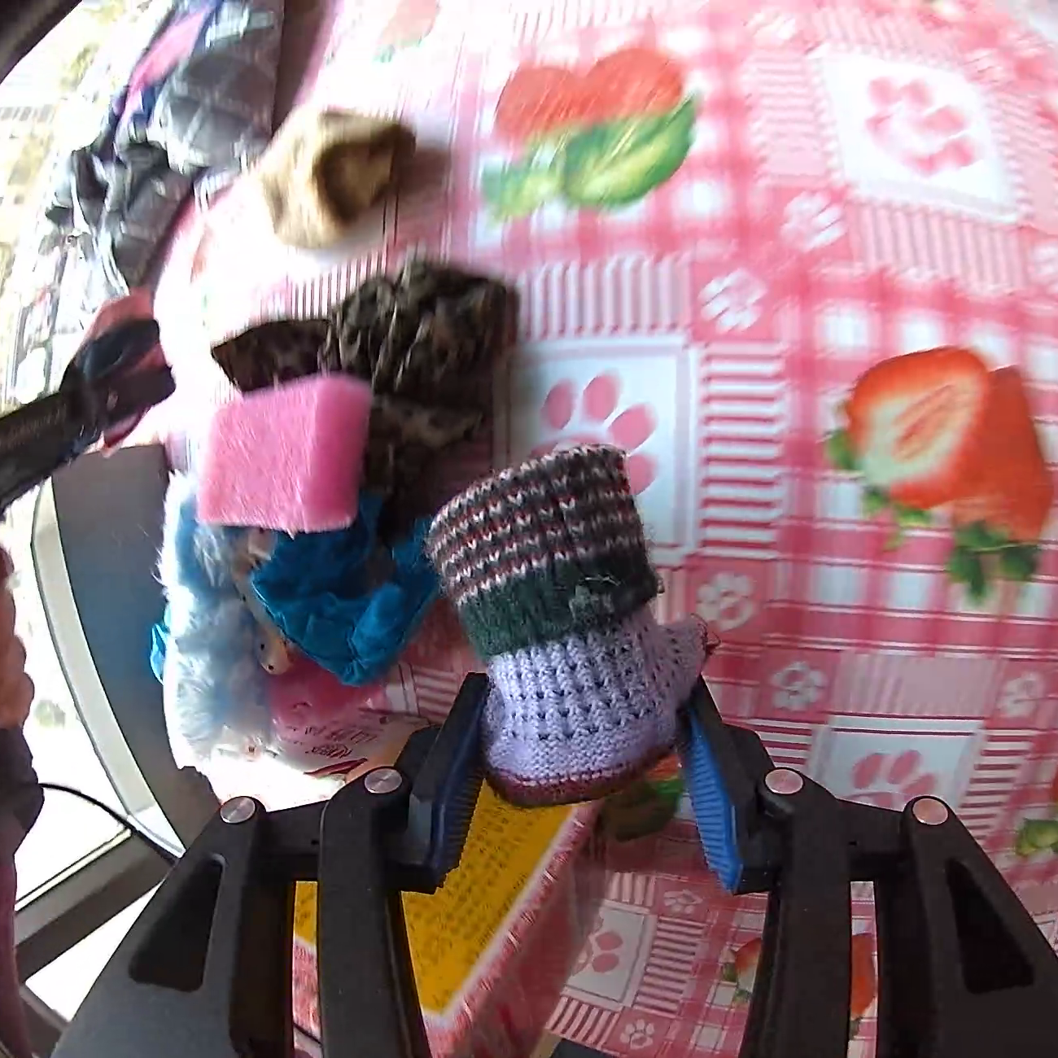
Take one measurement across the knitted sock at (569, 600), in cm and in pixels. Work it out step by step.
Actual size ≈ 6.6 cm
Edge pixels: (532, 460), (619, 786)
Size in the image = √((619 - 532)² + (786 - 460)²) = 337 px
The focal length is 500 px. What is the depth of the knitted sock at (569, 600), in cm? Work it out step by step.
Depth = focal length · actual size / size in the image = 500 · 6.6 / 337 = 9.8 cm
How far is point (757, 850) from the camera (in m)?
0.064
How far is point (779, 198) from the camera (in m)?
0.110
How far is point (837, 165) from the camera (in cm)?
10.1
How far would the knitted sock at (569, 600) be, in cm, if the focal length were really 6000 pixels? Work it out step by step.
Depth = focal length · actual size / size in the image = 6000 · 6.6 / 337 = 117.5 cm
